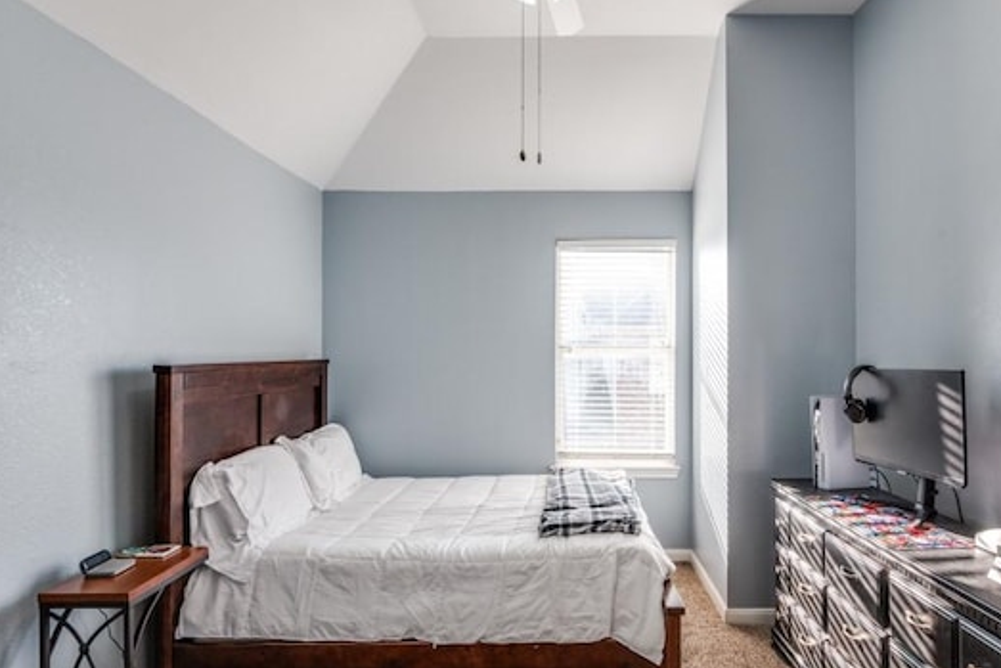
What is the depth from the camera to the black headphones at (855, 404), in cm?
271.7
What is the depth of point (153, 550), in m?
2.32
